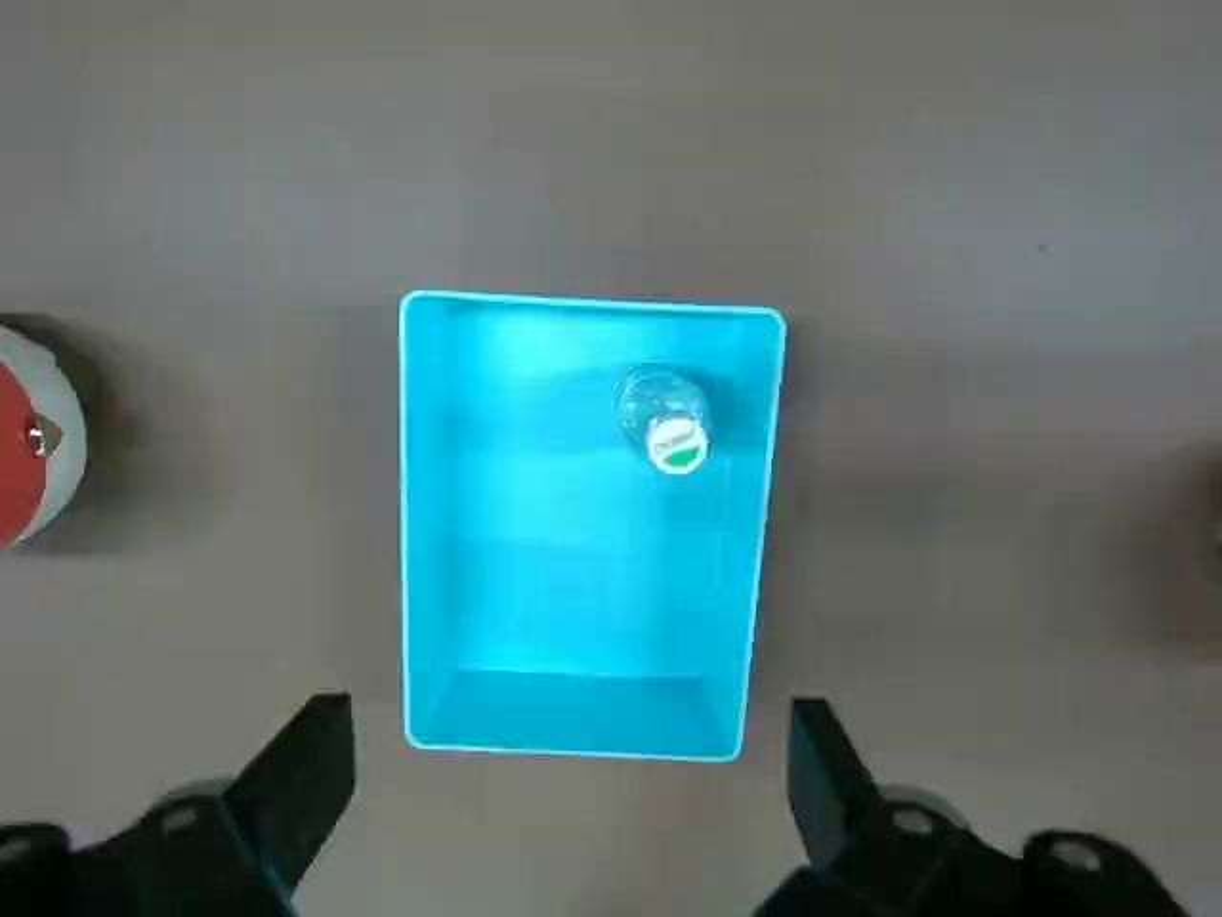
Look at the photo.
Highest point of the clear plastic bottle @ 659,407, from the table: 7 inches
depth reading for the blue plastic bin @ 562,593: 24 inches
